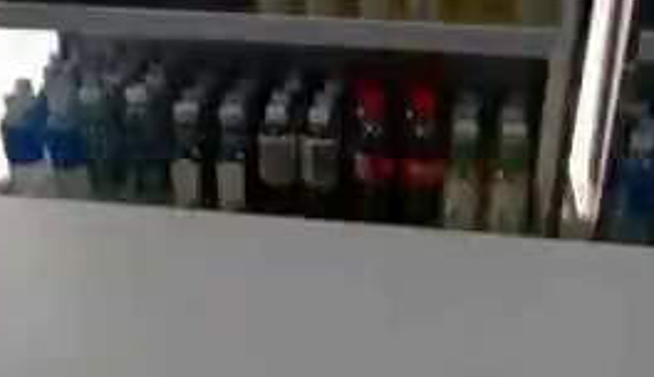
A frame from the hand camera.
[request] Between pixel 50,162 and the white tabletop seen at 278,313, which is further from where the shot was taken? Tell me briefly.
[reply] The more distant is pixel 50,162.
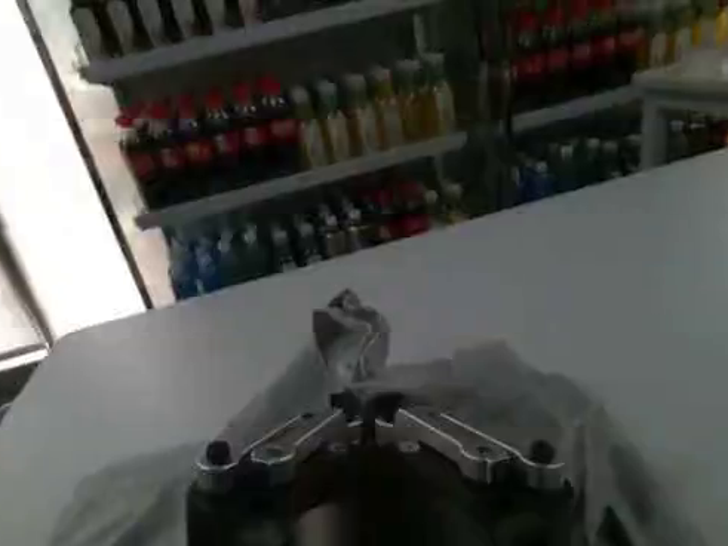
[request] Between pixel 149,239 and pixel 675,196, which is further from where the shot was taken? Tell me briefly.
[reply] The more distant is pixel 149,239.
